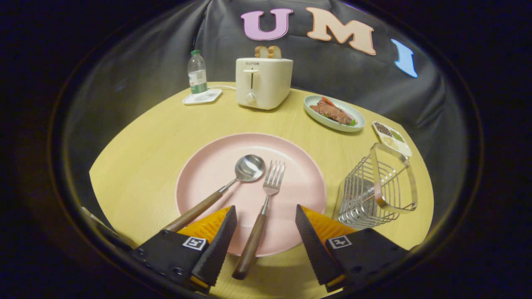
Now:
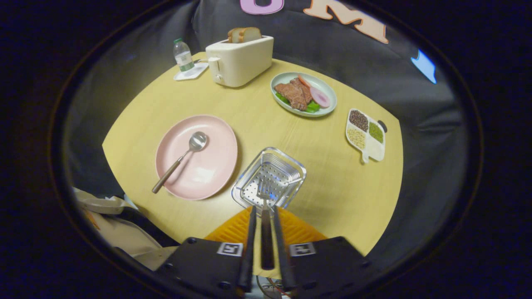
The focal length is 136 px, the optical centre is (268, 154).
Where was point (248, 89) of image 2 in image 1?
[281, 113]
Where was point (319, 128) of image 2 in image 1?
[363, 141]
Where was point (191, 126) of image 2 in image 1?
[230, 148]
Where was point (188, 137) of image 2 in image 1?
[233, 162]
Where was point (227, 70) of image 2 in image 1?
[263, 86]
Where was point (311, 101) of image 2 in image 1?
[346, 118]
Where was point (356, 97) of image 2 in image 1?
[367, 113]
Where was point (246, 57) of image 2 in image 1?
[280, 76]
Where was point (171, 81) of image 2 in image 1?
[178, 105]
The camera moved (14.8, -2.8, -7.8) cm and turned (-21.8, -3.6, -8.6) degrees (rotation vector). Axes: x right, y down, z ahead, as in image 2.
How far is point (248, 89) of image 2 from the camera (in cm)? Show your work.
In image 1: (281, 113)
Lens distortion: too large to triangulate
Estimated depth ≈ 36.6 cm
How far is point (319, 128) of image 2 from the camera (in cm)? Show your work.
In image 1: (363, 141)
Lens distortion: too large to triangulate
Estimated depth ≈ 33.1 cm
